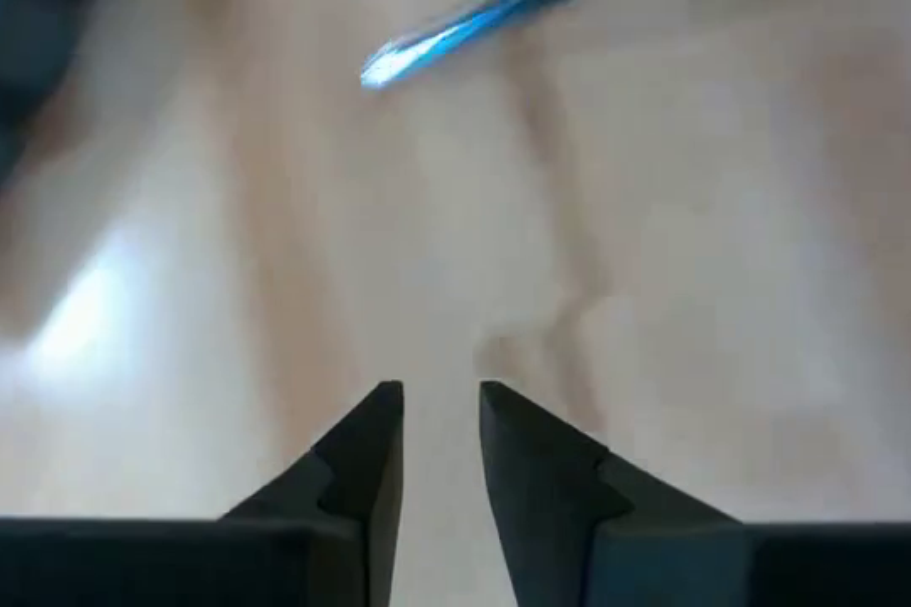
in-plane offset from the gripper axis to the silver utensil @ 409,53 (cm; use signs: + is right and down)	[-1, -7]
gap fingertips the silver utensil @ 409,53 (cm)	14
